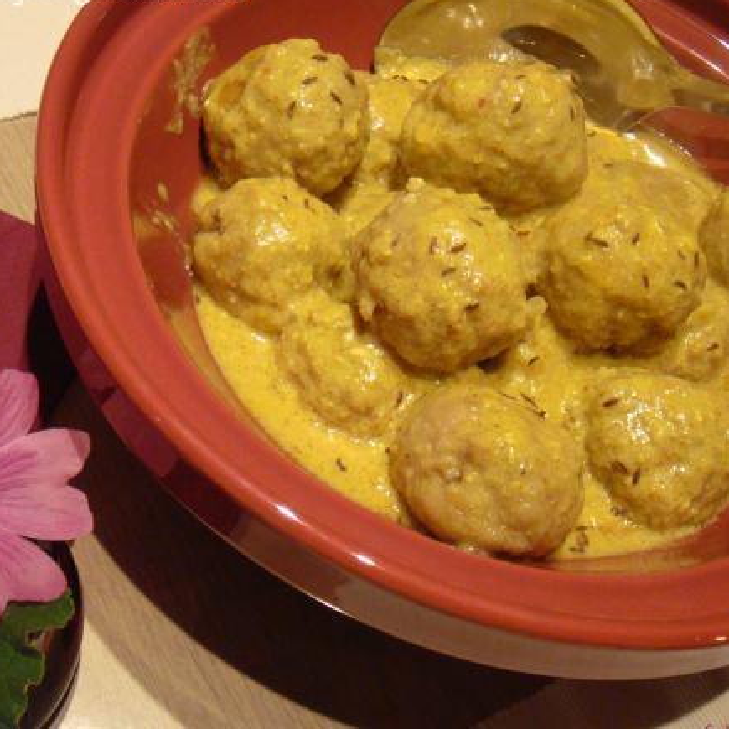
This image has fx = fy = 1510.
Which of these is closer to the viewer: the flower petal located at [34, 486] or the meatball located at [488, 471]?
The flower petal.
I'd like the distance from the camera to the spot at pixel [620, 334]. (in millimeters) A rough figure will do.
443 millimeters.
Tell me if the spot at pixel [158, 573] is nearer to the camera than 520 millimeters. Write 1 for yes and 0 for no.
1
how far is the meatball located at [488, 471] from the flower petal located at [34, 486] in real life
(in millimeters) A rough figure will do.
119 millimeters.
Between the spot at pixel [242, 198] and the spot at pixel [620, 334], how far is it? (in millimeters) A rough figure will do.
118 millimeters.
